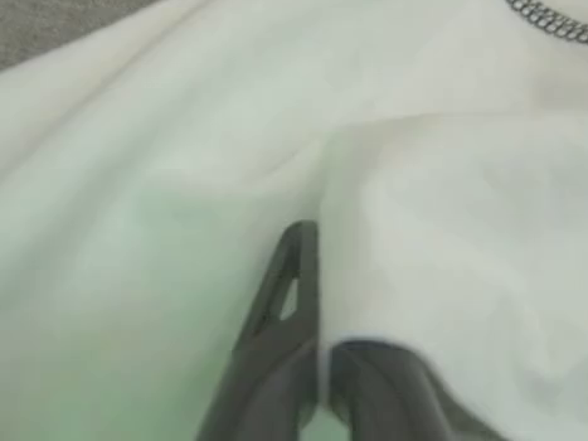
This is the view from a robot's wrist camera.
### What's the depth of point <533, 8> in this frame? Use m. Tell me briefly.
Point <533, 8> sits 0.158 m from the camera.

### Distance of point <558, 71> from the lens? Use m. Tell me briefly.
Point <558, 71> lies at roughly 0.153 m from the camera.

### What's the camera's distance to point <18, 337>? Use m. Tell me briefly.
The image puts point <18, 337> at a depth of 0.106 m.

